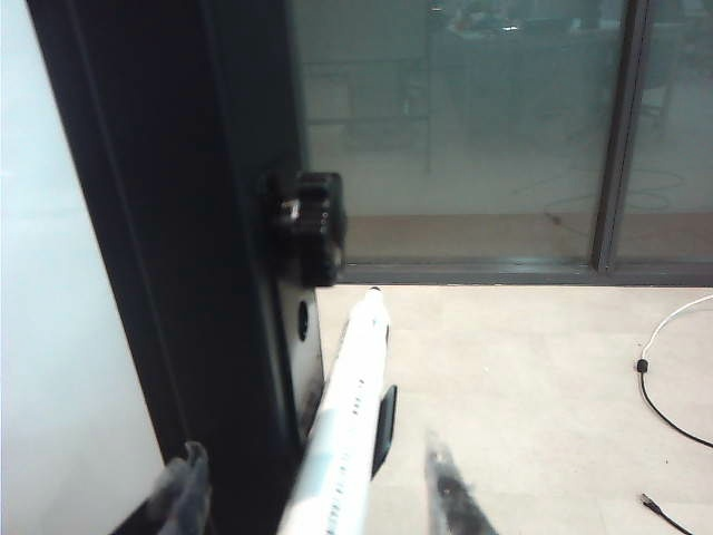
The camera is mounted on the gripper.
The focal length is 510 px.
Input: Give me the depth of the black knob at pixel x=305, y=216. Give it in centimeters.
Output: Approx. 8.8 cm
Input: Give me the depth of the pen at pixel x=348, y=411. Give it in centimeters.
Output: Approx. 11.4 cm
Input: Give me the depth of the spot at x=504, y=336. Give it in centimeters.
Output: Approx. 158.6 cm
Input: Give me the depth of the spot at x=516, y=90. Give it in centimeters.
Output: Approx. 155.8 cm
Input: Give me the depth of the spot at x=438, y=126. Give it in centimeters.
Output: Approx. 162.0 cm
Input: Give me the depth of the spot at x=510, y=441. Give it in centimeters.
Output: Approx. 120.7 cm
